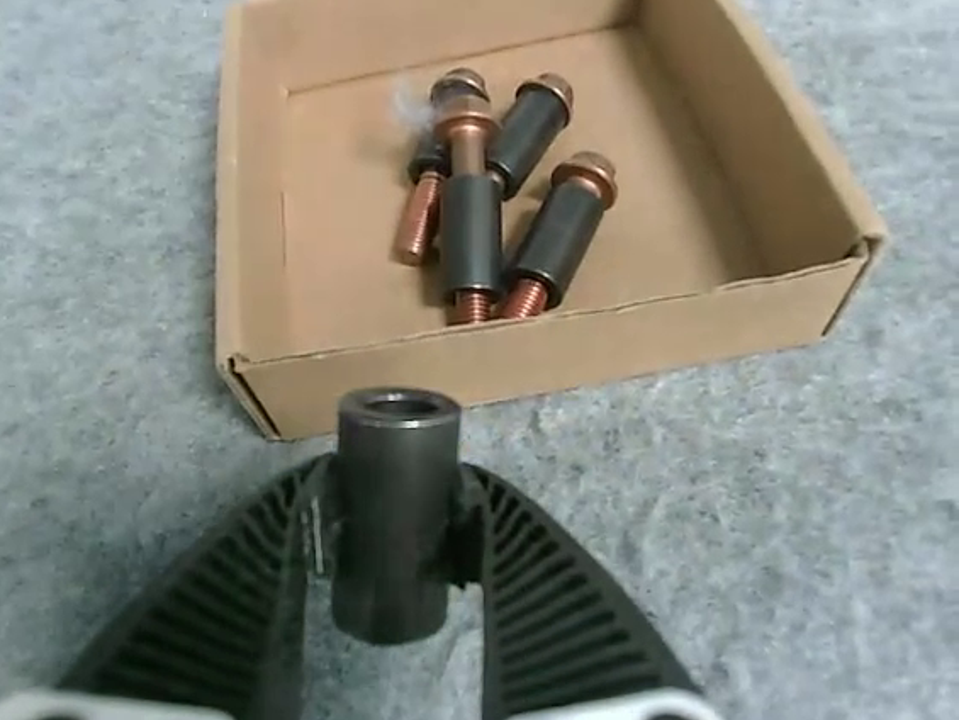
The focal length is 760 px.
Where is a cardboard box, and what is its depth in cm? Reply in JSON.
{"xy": [552, 359], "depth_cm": 19.3}
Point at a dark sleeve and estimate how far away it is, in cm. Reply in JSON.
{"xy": [396, 511], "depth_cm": 11.7}
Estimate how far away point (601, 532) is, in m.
0.184
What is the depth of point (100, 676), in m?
0.077
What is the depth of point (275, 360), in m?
0.178
